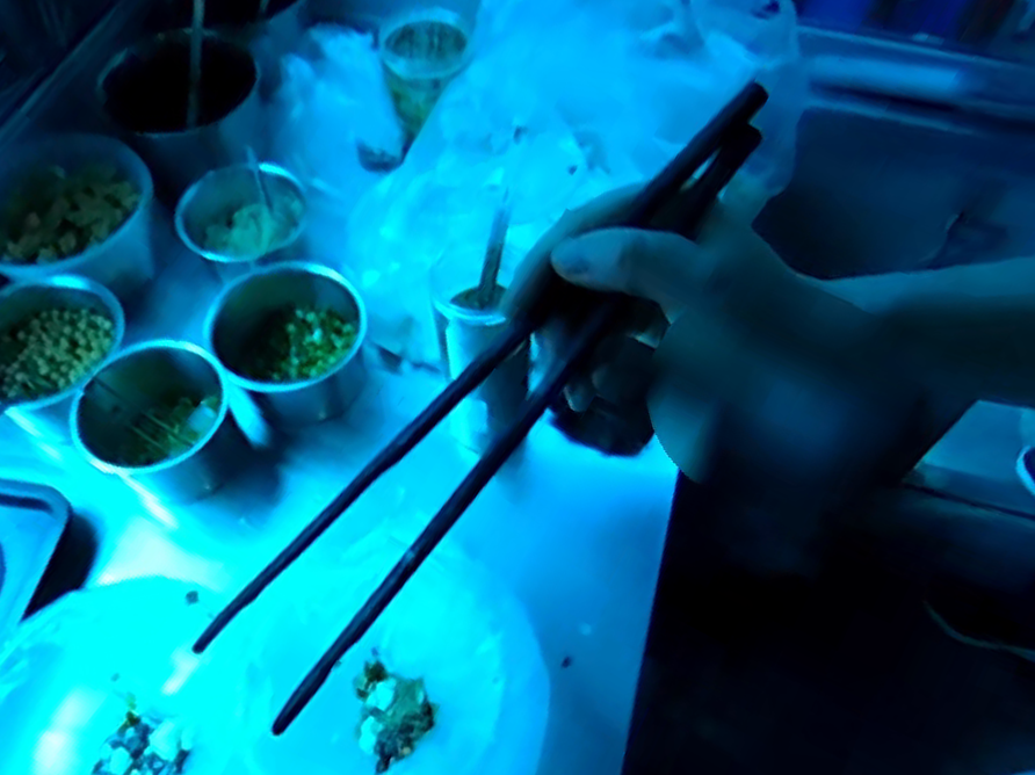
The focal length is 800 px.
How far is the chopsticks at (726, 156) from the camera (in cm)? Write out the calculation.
Edge pixels: (756, 86), (193, 653)
True span: about 28.7 cm
Span in the image = sqrt((756 - 193)^2 + (653 - 86)^2) = 799 px
Depth = focal length * true span / span in the image = 800 * 28.7 / 799 = 28.7 cm
